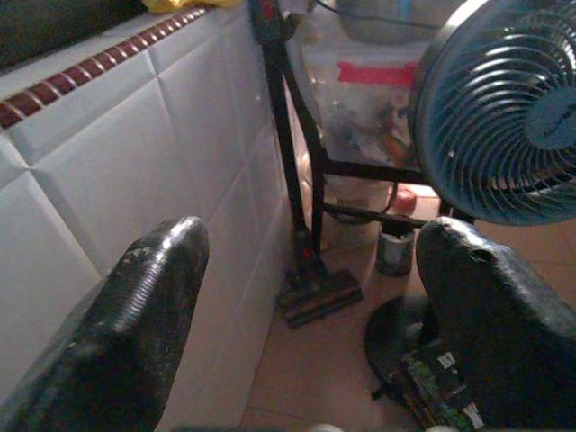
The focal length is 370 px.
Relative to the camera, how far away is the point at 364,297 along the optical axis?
3.177ft

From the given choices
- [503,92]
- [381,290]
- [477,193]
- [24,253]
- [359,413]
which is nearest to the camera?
[24,253]

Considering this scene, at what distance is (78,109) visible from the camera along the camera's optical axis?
0.313 m

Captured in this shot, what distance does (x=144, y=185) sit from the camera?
15.95 inches

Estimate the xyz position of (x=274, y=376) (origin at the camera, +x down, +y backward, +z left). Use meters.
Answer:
(0.371, -0.850, 0.032)

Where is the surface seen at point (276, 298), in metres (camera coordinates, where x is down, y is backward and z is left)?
(0.212, -0.951, 0.029)

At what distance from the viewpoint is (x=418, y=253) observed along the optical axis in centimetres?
10.5

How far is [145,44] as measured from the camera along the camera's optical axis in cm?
39.1

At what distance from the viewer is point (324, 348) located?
885mm

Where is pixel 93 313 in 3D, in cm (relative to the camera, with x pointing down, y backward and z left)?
(1.6, -6.0, 3.2)

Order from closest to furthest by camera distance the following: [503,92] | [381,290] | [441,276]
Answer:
[441,276] → [503,92] → [381,290]

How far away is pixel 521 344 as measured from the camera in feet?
0.199

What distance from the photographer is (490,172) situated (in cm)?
39.9

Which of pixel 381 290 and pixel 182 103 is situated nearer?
pixel 182 103

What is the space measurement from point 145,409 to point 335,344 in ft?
2.883

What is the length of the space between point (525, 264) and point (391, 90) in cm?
61.5

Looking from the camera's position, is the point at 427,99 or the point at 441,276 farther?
the point at 427,99

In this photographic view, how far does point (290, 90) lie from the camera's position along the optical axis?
756 millimetres

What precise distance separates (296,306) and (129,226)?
0.624 meters

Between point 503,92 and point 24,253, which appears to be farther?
point 503,92

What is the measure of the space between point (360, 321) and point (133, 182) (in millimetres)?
705

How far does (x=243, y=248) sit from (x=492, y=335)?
0.646 m

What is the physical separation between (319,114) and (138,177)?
0.461 meters
